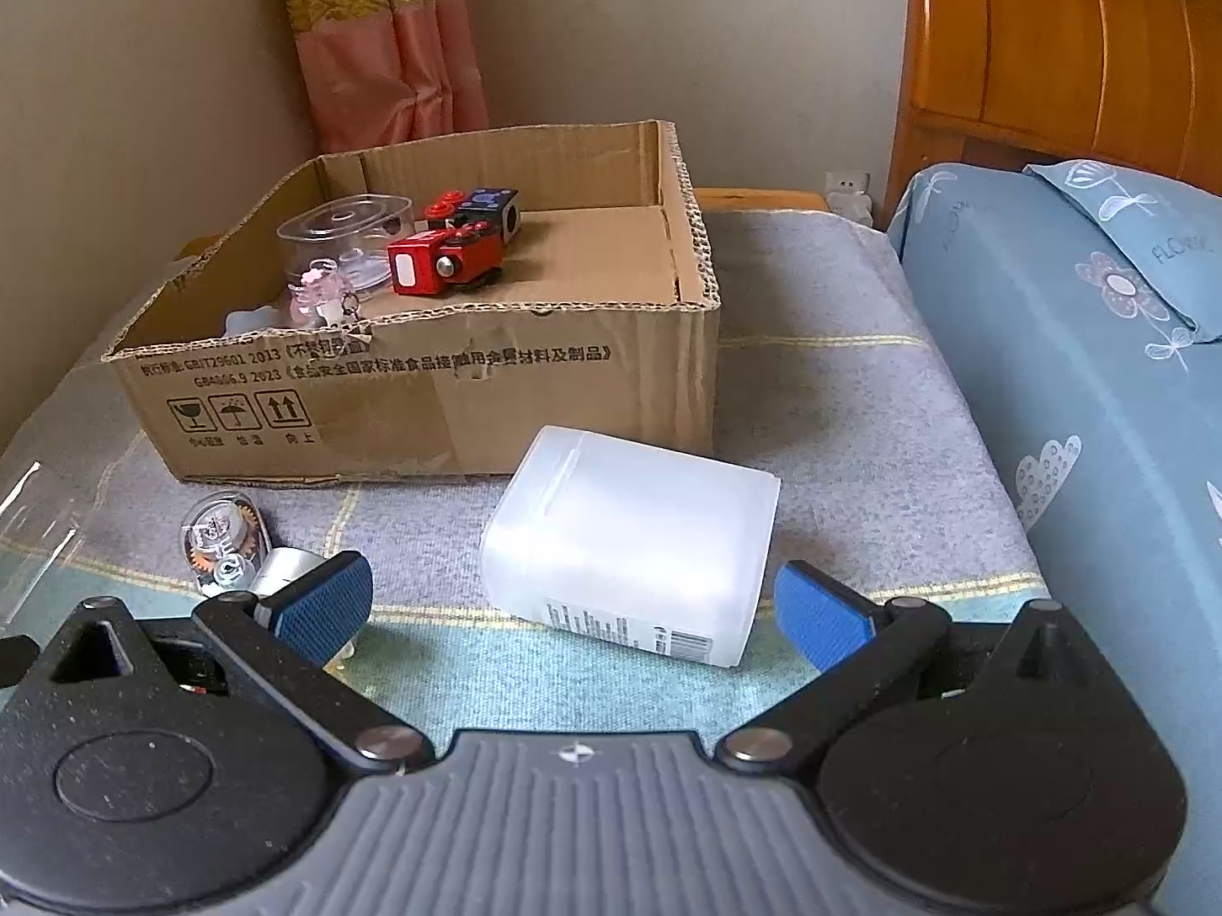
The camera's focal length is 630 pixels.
Is the width of the white container at (613, 539) above 4 centimetres? Reply YES or NO.
YES
Along the viewing direction, how far away is the blue cover at (1085, 444)? Use centimeters.
approx. 44.1 centimetres
